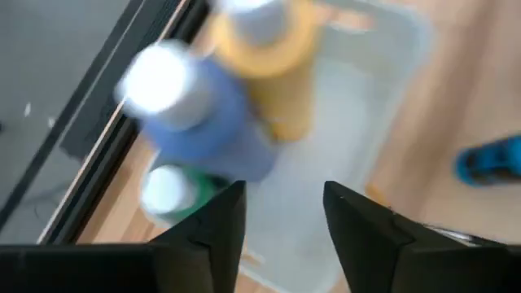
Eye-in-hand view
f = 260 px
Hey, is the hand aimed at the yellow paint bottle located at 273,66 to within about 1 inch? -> no
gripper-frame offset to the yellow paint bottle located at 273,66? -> left: 0.6 cm, up: 5.0 cm, forward: 2.3 cm
